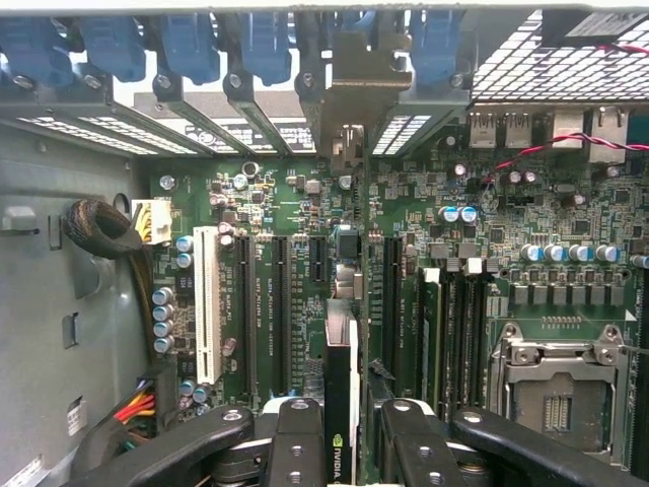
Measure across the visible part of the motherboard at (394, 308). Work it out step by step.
True size ~ 27.0 cm
Edge pixels: (157, 321), (640, 295)
Size in pixels = sqrt((640 - 157)**2 + (321 - 295)**2) = 484 px
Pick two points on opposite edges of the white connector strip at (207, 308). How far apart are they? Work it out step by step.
True size ~ 8.5 cm
Edge pixels: (205, 227), (209, 382)
Size in pixels = sqrt((209 - 205)**2 + (382 - 227)**2) = 155 px
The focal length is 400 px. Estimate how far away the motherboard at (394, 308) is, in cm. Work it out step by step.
Depth = focal length * true size / size in pixels = 400 * 27.0 / 484 = 22.3 cm
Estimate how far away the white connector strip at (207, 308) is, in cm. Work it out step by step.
Depth = focal length * true size / size in pixels = 400 * 8.5 / 155 = 21.9 cm
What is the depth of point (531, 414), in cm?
22.4
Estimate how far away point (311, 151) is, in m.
0.212
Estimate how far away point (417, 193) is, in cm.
21.8
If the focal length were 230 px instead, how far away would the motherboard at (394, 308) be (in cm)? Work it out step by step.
Depth = focal length * true size / size in pixels = 230 * 27.0 / 484 = 12.8 cm
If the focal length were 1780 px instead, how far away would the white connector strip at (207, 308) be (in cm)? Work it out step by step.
Depth = focal length * true size / size in pixels = 1780 * 8.5 / 155 = 97.6 cm
